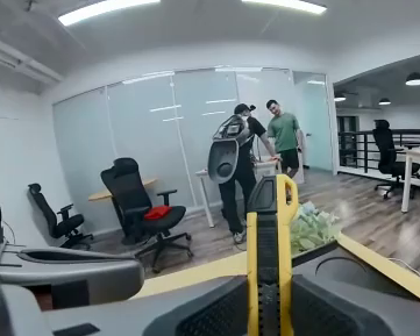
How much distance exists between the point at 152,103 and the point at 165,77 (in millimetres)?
497

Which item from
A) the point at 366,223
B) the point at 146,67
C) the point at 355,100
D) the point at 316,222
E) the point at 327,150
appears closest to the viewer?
the point at 316,222

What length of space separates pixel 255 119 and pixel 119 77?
8.356 ft

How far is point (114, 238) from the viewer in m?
2.793

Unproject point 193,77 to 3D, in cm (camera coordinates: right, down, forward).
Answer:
(-34.3, -158.0, 308.7)

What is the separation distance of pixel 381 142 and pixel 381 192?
32.51 inches

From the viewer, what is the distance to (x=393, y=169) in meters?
1.641

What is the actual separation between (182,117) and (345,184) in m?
3.216

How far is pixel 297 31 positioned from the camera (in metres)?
3.048

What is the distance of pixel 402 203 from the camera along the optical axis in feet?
3.954

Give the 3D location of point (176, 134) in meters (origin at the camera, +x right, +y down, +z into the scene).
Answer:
(-0.581, -0.572, 3.141)

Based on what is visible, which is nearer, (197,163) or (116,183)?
(116,183)

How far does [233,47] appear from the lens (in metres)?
3.075

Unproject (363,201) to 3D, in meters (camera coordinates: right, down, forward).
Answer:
(2.094, 0.432, 1.796)

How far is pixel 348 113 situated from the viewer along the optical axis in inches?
175.88

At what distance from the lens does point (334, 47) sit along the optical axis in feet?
9.545

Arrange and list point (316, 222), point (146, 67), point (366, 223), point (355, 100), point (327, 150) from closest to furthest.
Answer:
point (316, 222), point (366, 223), point (146, 67), point (327, 150), point (355, 100)

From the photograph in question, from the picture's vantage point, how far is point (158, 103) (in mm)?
3085

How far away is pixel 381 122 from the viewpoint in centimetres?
184.6

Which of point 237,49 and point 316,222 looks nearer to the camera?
point 316,222

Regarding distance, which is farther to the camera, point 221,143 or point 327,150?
point 327,150

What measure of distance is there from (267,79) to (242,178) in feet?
7.667

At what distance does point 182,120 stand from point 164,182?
1.093 m
